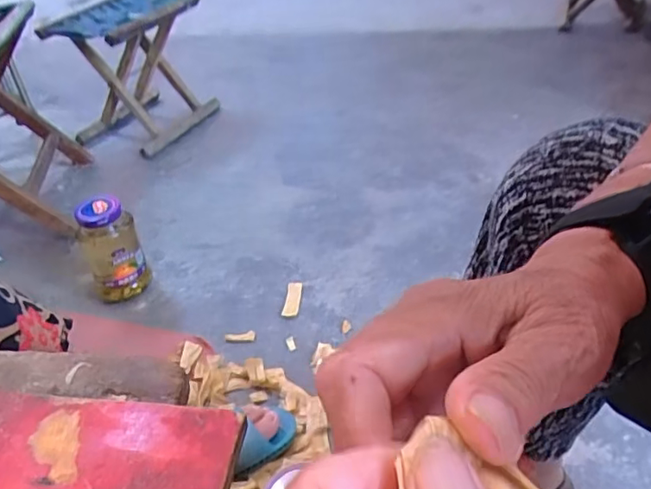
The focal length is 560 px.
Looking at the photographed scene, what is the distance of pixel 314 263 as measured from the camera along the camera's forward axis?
1.03 metres

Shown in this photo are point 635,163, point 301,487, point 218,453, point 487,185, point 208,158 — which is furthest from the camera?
point 208,158

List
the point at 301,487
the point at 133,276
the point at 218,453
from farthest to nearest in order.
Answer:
1. the point at 133,276
2. the point at 218,453
3. the point at 301,487

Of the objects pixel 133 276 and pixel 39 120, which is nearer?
pixel 133 276

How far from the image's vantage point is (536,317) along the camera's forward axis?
6.80 inches

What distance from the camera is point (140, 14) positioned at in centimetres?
131.3

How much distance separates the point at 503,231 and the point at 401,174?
0.91 meters

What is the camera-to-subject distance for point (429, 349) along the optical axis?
0.16 meters

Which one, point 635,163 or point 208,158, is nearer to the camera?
point 635,163

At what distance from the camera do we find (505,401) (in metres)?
0.14

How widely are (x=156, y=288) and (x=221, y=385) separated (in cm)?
27.8

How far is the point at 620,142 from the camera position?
13.24 inches

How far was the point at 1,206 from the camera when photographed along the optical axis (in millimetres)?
1191

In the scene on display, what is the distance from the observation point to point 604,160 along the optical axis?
1.096ft

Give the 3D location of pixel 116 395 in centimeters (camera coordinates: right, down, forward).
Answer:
(-10.1, 7.3, 27.0)

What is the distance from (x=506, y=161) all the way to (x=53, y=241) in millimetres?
1004

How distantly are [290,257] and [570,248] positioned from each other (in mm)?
838

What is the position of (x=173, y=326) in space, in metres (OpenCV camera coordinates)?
(-0.247, 0.133, 0.912)

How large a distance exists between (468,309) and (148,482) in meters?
0.14

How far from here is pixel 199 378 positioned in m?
0.82

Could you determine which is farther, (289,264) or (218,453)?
(289,264)

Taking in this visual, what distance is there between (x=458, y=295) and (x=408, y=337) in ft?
0.08

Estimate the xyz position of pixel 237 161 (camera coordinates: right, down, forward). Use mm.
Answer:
(-212, -202, 1360)
